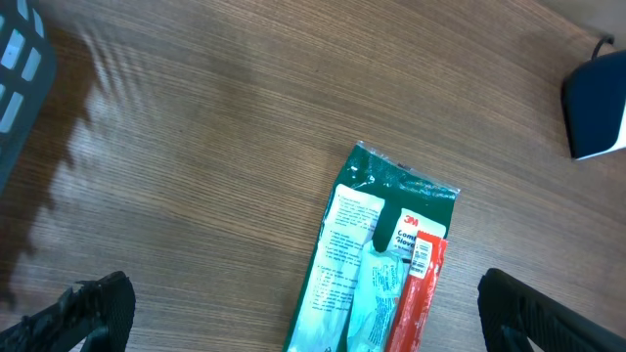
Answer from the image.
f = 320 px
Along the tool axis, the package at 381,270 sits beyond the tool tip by 0.151 metres.
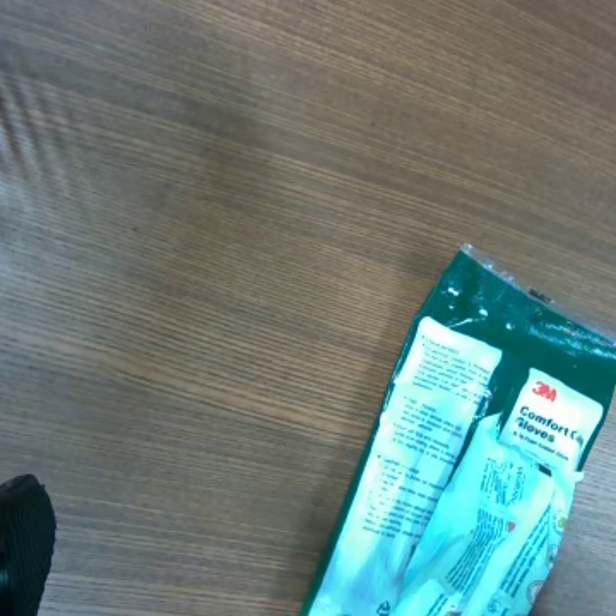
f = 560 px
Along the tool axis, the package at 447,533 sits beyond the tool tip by 0.137 metres.
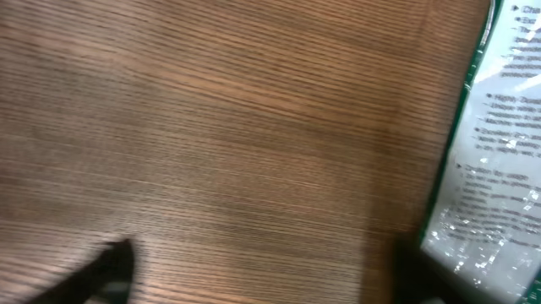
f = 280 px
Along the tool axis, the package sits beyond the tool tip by 0.070 metres.
